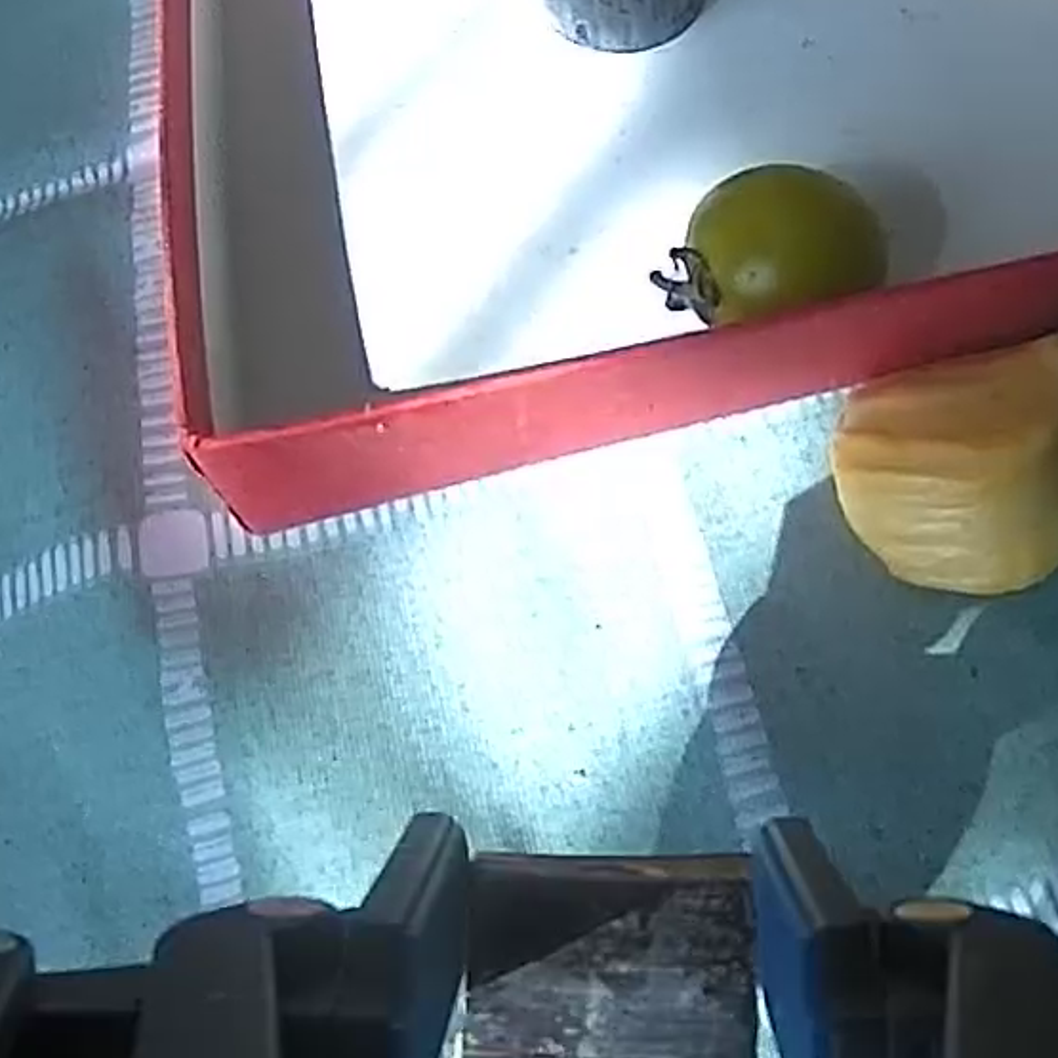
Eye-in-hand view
Sanity check: how long is the green round fruit at [773, 241] really? Reply in plain English.

I'd put the green round fruit at [773, 241] at 3.8 centimetres.

The red-rimmed white tray at [424, 206] and the green round fruit at [773, 241]: which is further from the camera? Reply in plain English.

The more distant is the red-rimmed white tray.

